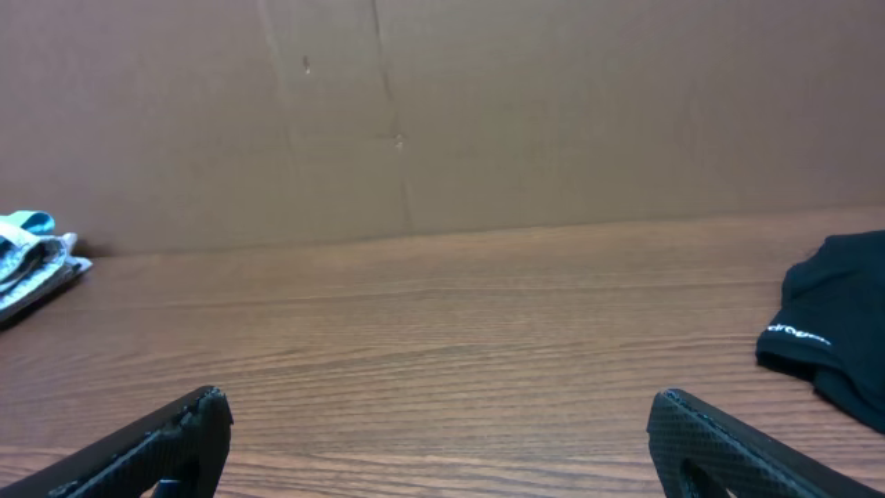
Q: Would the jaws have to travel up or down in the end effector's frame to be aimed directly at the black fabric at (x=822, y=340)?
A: Down
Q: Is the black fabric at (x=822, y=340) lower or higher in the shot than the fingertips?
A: Higher
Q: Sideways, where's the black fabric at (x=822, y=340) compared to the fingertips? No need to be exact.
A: 283 mm to the right
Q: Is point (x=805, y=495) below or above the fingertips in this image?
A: Below
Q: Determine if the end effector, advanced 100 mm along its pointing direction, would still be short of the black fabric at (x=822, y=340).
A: Yes
